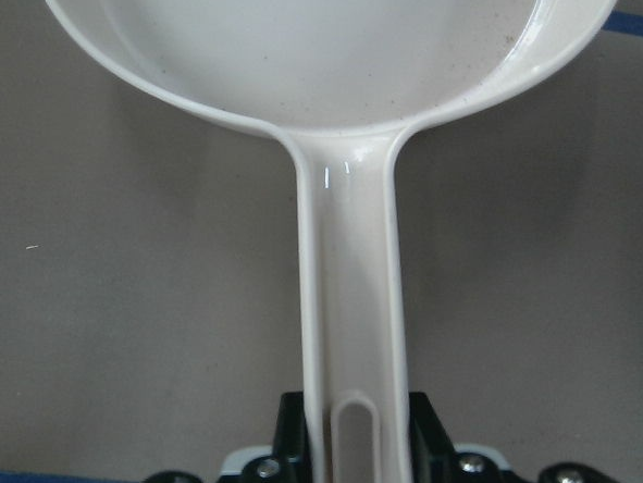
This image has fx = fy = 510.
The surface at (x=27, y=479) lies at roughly 8.2 inches from the camera.
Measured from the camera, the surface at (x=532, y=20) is 8.6 inches away.
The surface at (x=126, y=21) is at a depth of 8.0 inches.
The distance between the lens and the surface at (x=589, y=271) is 9.1 inches.
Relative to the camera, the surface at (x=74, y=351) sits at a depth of 8.3 inches.
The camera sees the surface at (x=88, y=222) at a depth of 8.3 inches.
